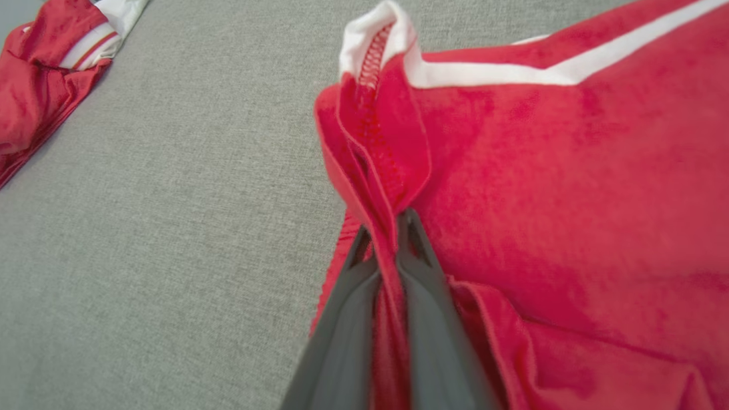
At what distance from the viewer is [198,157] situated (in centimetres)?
20.4

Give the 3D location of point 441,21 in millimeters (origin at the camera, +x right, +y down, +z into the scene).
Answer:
(41, -98, 170)

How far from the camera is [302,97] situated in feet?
0.612

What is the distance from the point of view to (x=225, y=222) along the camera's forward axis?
178 mm

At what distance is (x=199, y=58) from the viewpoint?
245mm

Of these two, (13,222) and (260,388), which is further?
(13,222)

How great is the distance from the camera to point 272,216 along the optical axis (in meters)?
0.167

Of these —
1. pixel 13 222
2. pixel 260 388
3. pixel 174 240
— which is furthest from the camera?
pixel 13 222

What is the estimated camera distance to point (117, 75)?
0.289 metres

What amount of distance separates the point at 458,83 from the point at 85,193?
0.272 m

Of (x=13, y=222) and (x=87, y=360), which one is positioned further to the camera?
(x=13, y=222)

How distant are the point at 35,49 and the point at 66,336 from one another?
0.259 m

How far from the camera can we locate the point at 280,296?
15.2 centimetres

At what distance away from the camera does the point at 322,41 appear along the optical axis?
0.649ft

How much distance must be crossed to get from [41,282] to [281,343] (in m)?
0.214

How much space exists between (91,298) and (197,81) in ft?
0.512

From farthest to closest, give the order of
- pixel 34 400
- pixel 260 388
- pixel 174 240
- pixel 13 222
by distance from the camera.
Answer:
1. pixel 13 222
2. pixel 34 400
3. pixel 174 240
4. pixel 260 388

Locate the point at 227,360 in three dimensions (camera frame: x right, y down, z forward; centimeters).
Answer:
(-6.2, 7.1, 15.5)

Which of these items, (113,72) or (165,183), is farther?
(113,72)

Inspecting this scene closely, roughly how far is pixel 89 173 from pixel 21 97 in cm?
12.0

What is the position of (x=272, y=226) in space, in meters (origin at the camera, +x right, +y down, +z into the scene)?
(-0.045, 0.010, 0.165)

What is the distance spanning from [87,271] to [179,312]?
0.309ft

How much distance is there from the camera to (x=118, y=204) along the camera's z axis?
222mm
